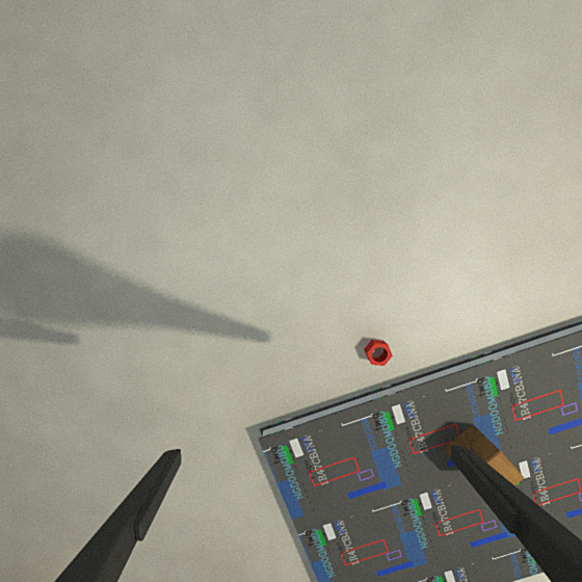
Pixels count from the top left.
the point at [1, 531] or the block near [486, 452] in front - The block near [486, 452].
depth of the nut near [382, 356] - 0.163 m.
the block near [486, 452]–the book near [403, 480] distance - 0.051 m.
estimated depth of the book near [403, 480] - 0.170 m.
